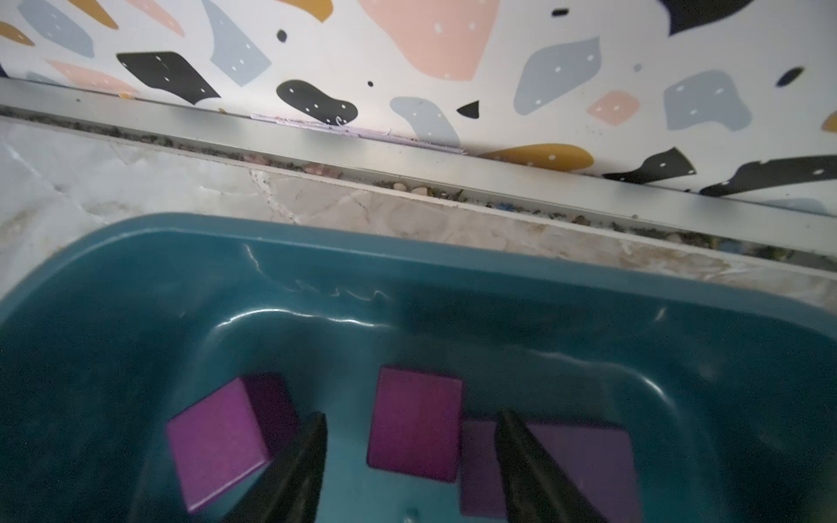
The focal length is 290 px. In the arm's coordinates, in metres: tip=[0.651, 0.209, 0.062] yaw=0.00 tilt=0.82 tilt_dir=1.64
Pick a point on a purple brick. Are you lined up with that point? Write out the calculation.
Purple brick: at (414, 422)
Spot straight below the gripper: (415, 425)
Gap right in the picture ≈ 0.000 m
Gap up in the picture ≈ 0.001 m
Picture right, in the arm's axes = (cos(yaw), sin(yaw)) = (cos(0.00), sin(0.00)) = (1.000, 0.000)
Picture up, in the arm's axes = (-sin(yaw), cos(yaw)) = (0.000, 1.000)
Move = gap right × picture right + gap up × picture up = 0.000 × (1.000, 0.000) + 0.001 × (0.000, 1.000) = (0.000, 0.001) m
Target = tip + move = (0.651, 0.209) + (0.000, 0.001) = (0.651, 0.210) m
Distance to move = √(0.000² + 0.001²) = 0.001 m
Lined up (within 0.02 m)? 0.001 < 0.02, so yes
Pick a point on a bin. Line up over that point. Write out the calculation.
Bin: at (453, 271)
Spot straight below the gripper: (415, 425)
Gap right in the picture ≈ 0.012 m
Gap up in the picture ≈ 0.039 m
Picture right, in the arm's axes = (cos(yaw), sin(yaw)) = (cos(0.00), sin(0.00)) = (1.000, 0.000)
Picture up, in the arm's axes = (-sin(yaw), cos(yaw)) = (0.000, 1.000)
Move = gap right × picture right + gap up × picture up = 0.012 × (1.000, 0.000) + 0.039 × (0.000, 1.000) = (0.012, 0.039) m
Target = tip + move = (0.651, 0.209) + (0.012, 0.039) = (0.663, 0.248) m
Distance to move = √(0.012² + 0.039²) = 0.041 m
Lined up before moving (within 0.02 m)? 0.041 ≥ 0.02, so no
